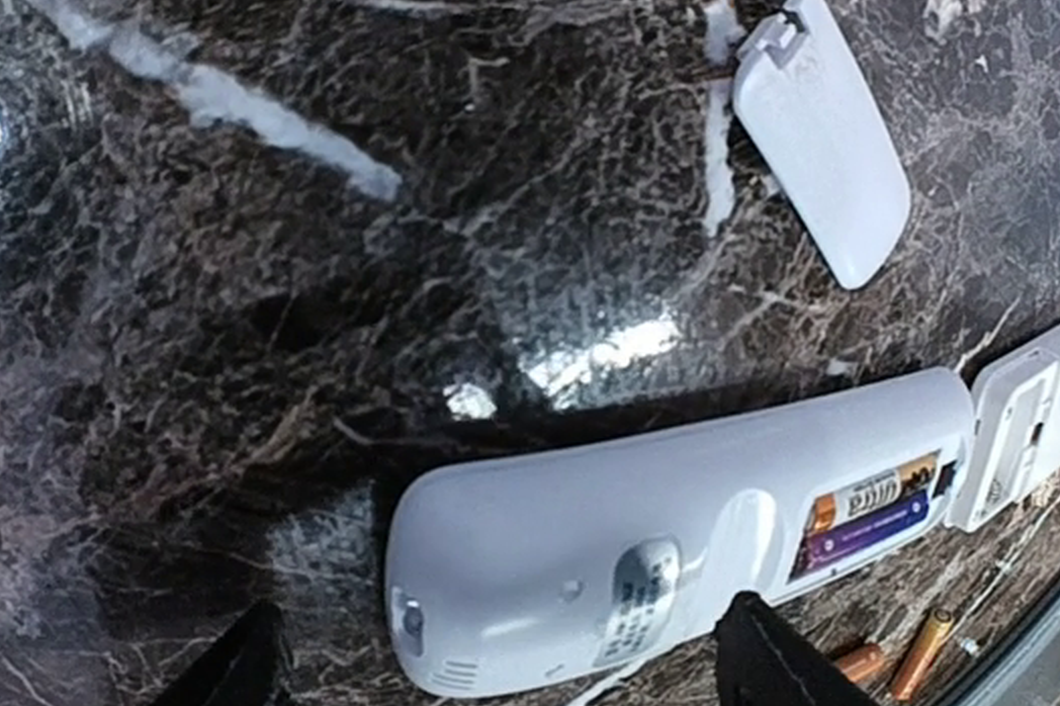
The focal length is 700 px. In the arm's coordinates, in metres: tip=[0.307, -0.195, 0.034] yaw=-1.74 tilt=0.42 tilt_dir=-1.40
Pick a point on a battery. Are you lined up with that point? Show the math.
Battery: pixel (937, 630)
Going straight down, the gripper lands at: (505, 634)
Gap right in the picture: about 0.184 m
Gap up in the picture: about -0.116 m
Picture right, in the arm's axes = (cos(yaw), sin(yaw)) = (cos(-1.74), sin(-1.74)) = (-0.168, -0.986)
Picture up, in the arm's axes = (-sin(yaw), cos(yaw)) = (0.986, -0.168)
Move = gap right * picture right + gap up * picture up = 0.184 * (-0.168, -0.986) + (-0.116) * (0.986, -0.168) = (-0.145, -0.162) m
New position = tip + move = (0.307, -0.195) + (-0.145, -0.162) = (0.162, -0.357) m
Distance to move = sqrt((-0.145)^2 + (-0.162)^2) = 0.217 m
Lined up (within 0.02 m)? 0.217 >= 0.02, so no
